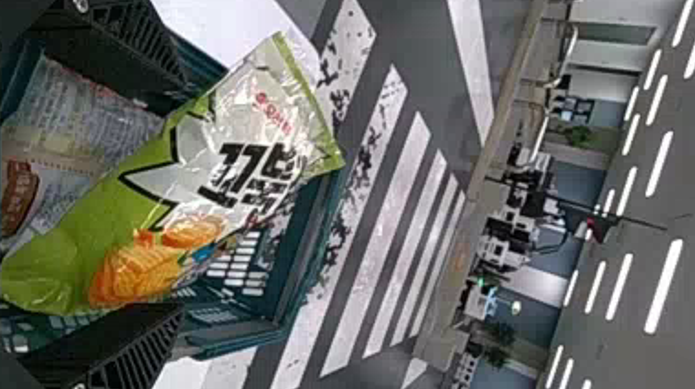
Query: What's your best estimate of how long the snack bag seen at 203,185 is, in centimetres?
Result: approx. 21.9 cm
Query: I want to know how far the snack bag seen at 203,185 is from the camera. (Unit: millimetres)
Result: approx. 243 mm
